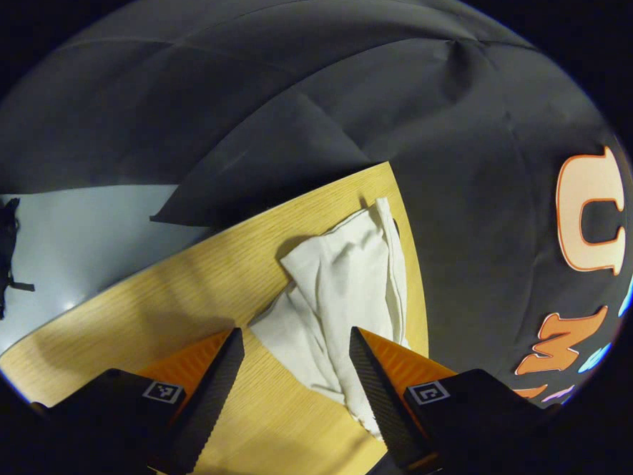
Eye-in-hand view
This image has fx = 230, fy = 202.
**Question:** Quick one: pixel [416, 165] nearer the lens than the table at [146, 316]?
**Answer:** no

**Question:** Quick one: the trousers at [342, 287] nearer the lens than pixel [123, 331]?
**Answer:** no

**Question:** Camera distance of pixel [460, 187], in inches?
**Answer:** 17.7 inches

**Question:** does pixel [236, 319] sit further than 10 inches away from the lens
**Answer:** no

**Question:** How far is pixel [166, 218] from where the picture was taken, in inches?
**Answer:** 25.0 inches

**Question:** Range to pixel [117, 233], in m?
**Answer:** 0.504 meters

